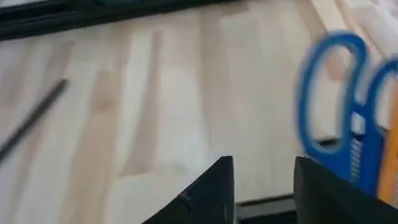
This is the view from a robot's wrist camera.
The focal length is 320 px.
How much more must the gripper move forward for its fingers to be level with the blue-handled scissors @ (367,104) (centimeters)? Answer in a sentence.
Only counting the approach direction, the blue-handled scissors @ (367,104) is forward of the fingertip plane by 6.9 cm.
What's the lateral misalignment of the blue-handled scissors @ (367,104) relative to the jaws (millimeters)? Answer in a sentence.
The side offset from the fingertips to the blue-handled scissors @ (367,104) works out to 59 mm right.
